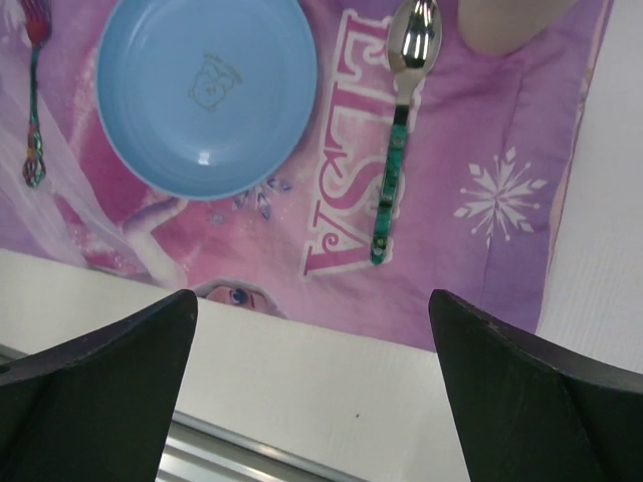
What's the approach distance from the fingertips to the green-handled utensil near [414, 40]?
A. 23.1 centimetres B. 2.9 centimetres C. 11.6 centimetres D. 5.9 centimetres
A
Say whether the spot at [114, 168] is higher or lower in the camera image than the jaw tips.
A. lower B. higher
B
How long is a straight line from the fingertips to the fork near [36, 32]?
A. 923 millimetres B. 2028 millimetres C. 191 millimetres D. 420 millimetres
D
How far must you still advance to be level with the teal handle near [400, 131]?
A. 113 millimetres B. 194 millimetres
B
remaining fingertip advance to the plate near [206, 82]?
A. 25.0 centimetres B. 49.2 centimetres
A
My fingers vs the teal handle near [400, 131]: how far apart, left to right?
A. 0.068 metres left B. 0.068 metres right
B
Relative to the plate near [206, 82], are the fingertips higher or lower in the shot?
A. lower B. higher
A
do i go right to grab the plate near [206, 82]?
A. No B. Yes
A
